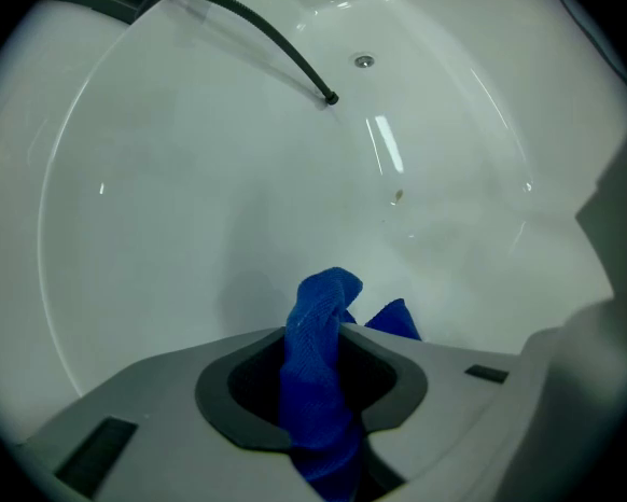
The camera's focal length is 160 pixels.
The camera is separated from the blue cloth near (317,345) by 0.077 m.
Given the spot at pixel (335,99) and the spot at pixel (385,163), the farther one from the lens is the spot at pixel (385,163).
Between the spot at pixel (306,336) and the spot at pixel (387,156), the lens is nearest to the spot at pixel (306,336).
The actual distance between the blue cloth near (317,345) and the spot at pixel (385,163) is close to 0.392 m.
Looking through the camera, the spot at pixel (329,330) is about 0.083 m away.
